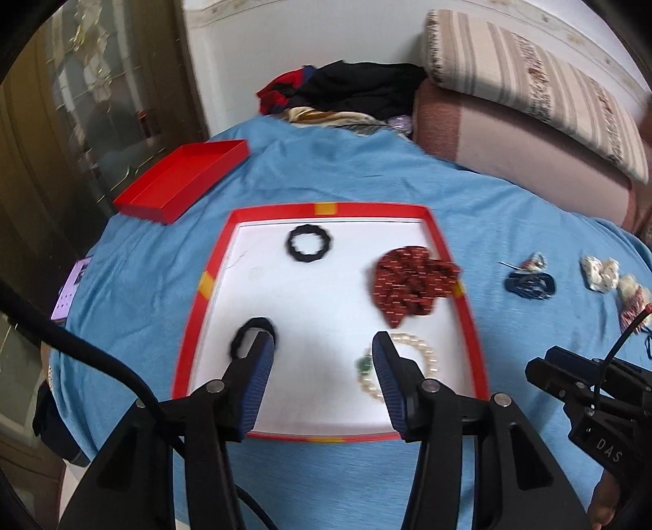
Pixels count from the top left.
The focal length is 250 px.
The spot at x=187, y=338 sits 21.1 cm from the camera.
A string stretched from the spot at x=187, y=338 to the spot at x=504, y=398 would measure 24.4 cm.
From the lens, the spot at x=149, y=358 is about 22.0 cm away.
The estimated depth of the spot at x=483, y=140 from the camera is 43.0 cm.
